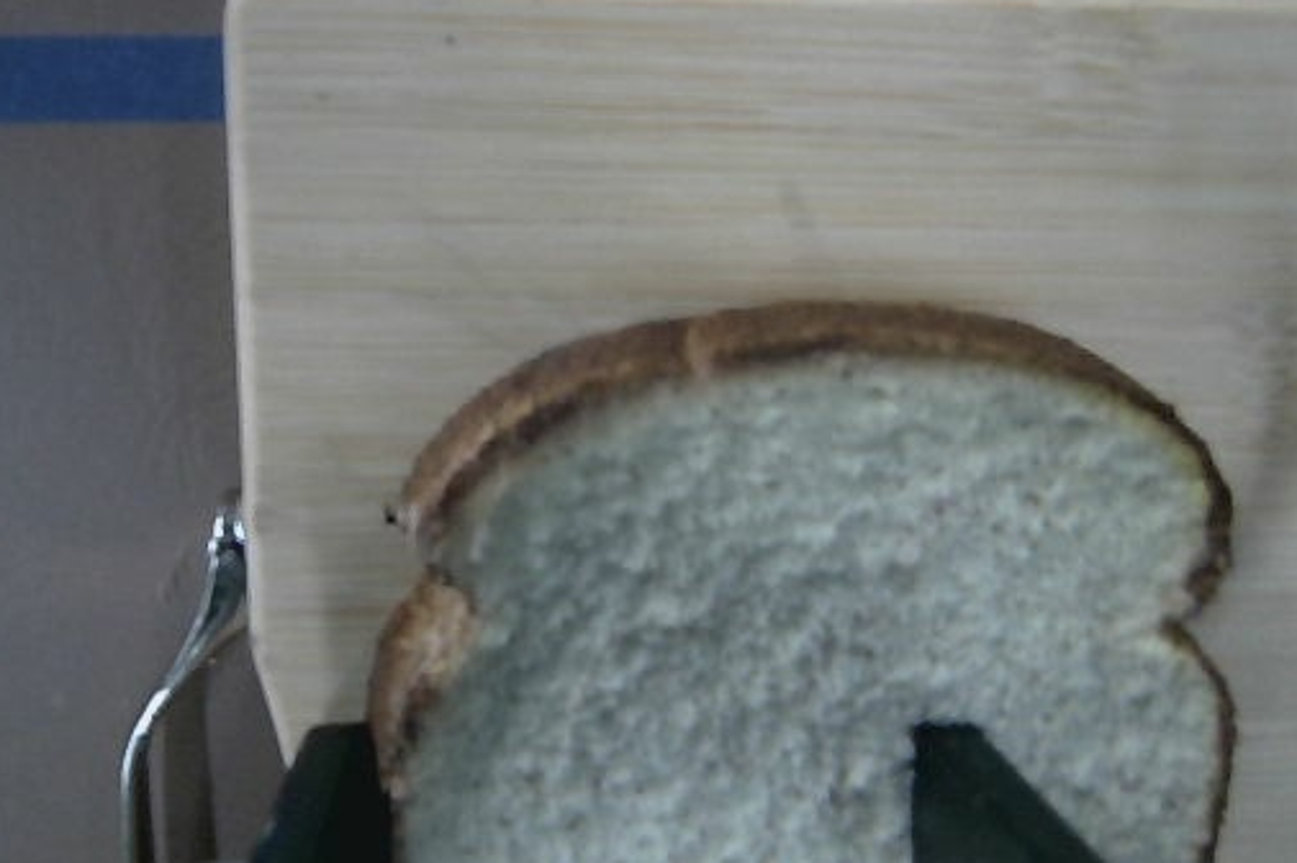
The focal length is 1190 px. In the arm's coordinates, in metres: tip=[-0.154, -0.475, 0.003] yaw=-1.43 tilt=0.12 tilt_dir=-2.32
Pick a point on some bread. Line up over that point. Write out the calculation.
Bread: pixel (735, 545)
Spot straight below the gripper: (637, 771)
Error right in the image ~ 0.008 m
Error up in the image ~ 0.040 m
Image right, in the arm's axes = (cos(yaw), sin(yaw)) = (cos(-1.43), sin(-1.43)) = (0.140, -0.990)
Image up, in the arm's axes = (-sin(yaw), cos(yaw)) = (0.990, 0.140)
Move = error right * image right + error up * image up = 0.008 * (0.140, -0.990) + 0.040 * (0.990, 0.140) = (0.041, -0.002) m
New position = tip + move = (-0.154, -0.475) + (0.041, -0.002) = (-0.113, -0.477) m
Length of the move = sqrt(0.041**2 + (-0.002)**2) = 0.041 m
Lined up to begin with (within 0.02 m)? 0.041 >= 0.02, so no
